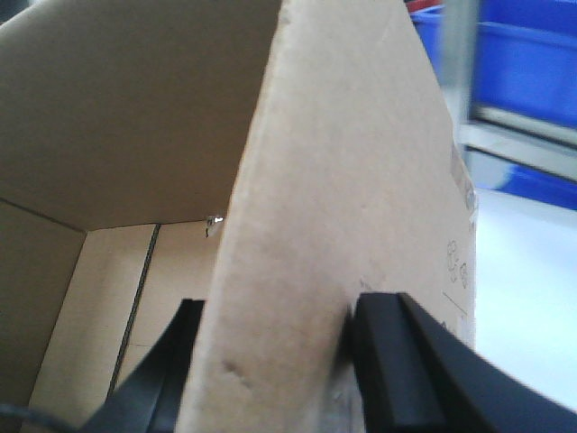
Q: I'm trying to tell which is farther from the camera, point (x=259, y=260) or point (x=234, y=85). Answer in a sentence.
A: Out of point (x=259, y=260) and point (x=234, y=85), the one further from the camera is point (x=234, y=85).
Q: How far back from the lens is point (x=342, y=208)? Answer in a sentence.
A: Point (x=342, y=208) sits 104 mm from the camera.
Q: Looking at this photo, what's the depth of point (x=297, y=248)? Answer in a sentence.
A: Seen from the camera, point (x=297, y=248) lies at a depth of 85 mm.
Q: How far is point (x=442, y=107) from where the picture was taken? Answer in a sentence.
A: The depth at point (x=442, y=107) is 184 mm.
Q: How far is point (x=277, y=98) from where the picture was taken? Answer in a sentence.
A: The depth at point (x=277, y=98) is 86 mm.
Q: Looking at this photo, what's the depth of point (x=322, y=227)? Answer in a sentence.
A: The distance between the lens and point (x=322, y=227) is 95 mm.
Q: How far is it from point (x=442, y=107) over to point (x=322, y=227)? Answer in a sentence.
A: The 3D distance between point (x=442, y=107) and point (x=322, y=227) comes to 114 mm.
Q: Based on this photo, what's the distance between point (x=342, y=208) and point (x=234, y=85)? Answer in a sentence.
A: The distance separating point (x=342, y=208) and point (x=234, y=85) is roughly 134 mm.
